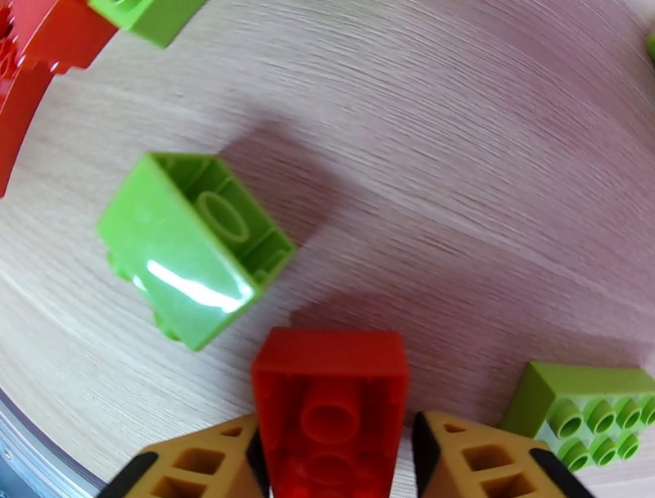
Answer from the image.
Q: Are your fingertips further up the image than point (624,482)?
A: Yes
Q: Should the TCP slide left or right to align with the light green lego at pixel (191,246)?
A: Left
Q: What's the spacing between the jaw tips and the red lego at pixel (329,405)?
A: 0.030m
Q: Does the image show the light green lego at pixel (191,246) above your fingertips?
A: Yes
